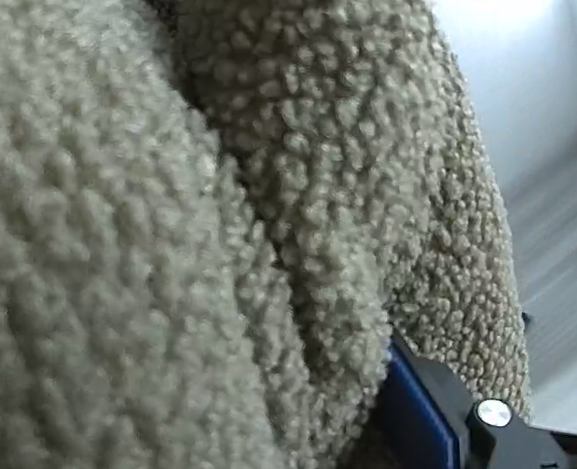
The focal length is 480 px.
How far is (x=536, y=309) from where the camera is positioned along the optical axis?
5.517 ft

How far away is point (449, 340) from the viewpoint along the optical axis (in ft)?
0.382

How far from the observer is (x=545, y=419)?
1.436 m

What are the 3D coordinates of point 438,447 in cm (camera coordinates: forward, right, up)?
(8.7, 3.2, -4.3)

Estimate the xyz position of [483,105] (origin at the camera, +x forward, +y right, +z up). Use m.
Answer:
(1.872, 0.852, 0.514)

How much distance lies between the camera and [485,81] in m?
1.808

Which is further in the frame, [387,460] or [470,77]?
[470,77]

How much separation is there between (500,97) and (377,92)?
209.5 cm

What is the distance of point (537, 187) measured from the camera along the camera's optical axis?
6.726ft

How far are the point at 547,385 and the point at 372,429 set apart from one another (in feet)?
5.819

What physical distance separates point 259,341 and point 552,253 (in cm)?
207.4

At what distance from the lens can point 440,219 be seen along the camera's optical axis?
0.110m

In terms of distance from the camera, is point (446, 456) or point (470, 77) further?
point (470, 77)

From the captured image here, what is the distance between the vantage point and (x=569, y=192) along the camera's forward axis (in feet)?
6.407

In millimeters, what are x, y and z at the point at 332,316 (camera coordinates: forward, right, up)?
(81, 8, -14)

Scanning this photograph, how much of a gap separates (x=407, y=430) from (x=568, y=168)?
238.8 cm

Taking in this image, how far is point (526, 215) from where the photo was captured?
1.983 metres

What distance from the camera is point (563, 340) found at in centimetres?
156.9

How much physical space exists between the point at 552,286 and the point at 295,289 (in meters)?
1.972

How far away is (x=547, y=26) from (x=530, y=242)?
92.7cm
